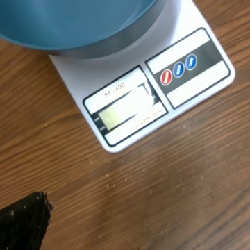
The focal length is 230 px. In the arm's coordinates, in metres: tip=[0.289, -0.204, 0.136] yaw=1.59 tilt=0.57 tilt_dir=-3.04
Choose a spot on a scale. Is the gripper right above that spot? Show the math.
Scale: pixel (152, 90)
Where the gripper would land: (165, 173)
Gap right in the picture ≈ -0.012 m
Gap up in the picture ≈ 0.081 m
Picture right, in the arm's axes = (cos(yaw), sin(yaw)) = (cos(1.59), sin(1.59)) = (-0.019, 1.000)
Picture up, in the arm's axes = (-sin(yaw), cos(yaw)) = (-1.000, -0.019)
Move = gap right × picture right + gap up × picture up = -0.012 × (-0.019, 1.000) + 0.081 × (-1.000, -0.019) = (-0.081, -0.014) m
Target = tip + move = (0.289, -0.204) + (-0.081, -0.014) = (0.208, -0.218) m
Distance to move = √((-0.081)² + (-0.014)²) = 0.082 m
Lined up (within 0.02 m)? 0.082 ≥ 0.02, so no
